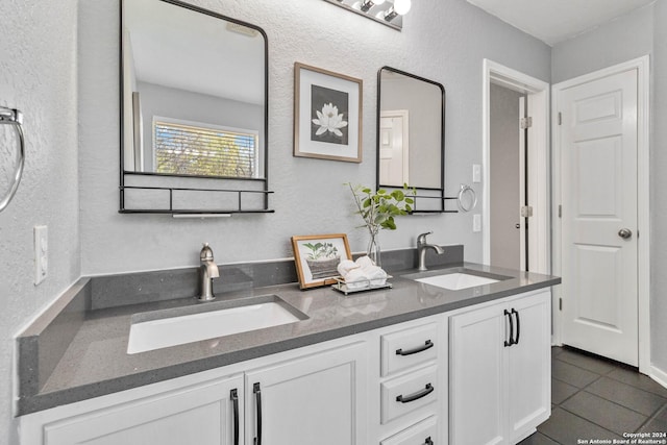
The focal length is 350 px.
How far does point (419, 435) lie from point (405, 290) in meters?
0.52

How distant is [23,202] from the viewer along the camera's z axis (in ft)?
2.19

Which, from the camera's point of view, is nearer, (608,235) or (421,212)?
(421,212)

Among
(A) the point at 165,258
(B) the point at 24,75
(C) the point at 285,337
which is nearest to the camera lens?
(B) the point at 24,75

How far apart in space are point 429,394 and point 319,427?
47 centimetres

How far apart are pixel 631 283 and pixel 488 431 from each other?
5.95 ft

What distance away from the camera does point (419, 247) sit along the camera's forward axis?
6.30 feet

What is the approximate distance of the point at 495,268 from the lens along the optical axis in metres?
1.99

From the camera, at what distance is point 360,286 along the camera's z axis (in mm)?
1406

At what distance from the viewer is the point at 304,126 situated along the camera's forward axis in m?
1.60

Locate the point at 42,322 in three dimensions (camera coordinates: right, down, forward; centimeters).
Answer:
(-59, 20, 70)

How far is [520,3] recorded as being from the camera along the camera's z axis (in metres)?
2.28

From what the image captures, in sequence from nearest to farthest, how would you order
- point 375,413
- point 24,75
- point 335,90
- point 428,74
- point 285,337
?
point 24,75 → point 285,337 → point 375,413 → point 335,90 → point 428,74

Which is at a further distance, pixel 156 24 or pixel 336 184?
pixel 336 184

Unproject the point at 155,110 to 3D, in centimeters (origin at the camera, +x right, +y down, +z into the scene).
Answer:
(-65, -41, 126)

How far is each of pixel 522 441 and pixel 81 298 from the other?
193 centimetres

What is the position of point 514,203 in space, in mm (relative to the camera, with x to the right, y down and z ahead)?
(1838, -191, 3518)

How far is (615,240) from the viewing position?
250cm

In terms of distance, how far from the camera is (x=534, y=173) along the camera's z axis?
2.88 meters

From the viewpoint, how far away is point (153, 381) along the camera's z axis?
2.42 feet

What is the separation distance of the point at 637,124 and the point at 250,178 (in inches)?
104

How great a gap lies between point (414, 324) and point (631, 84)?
8.29 ft

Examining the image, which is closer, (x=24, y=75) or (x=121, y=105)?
(x=24, y=75)
